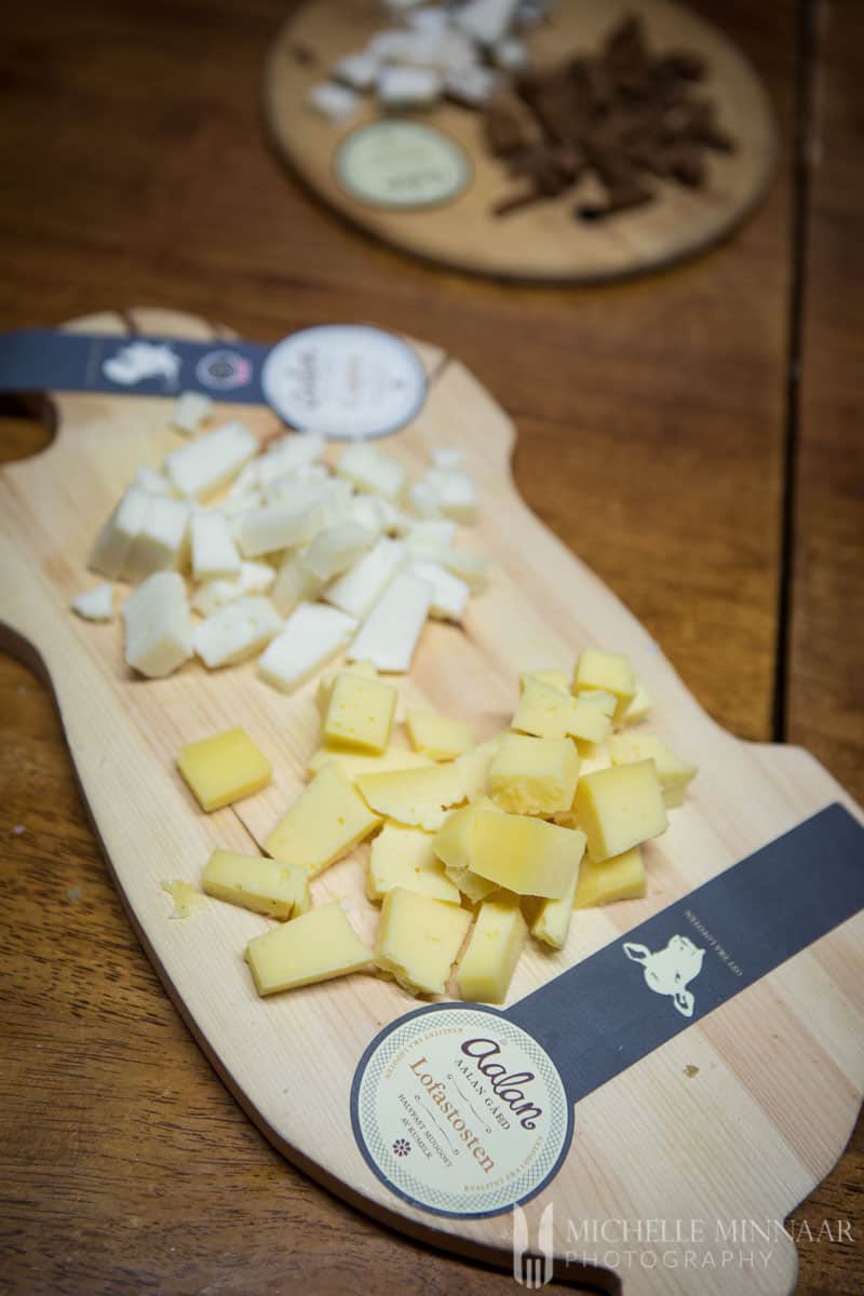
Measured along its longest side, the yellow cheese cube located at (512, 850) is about 3 centimeters.
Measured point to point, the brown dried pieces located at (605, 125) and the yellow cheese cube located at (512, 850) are 32 centimeters apart.
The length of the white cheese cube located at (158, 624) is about 3 centimeters.
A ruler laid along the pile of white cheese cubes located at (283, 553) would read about 10 centimeters.
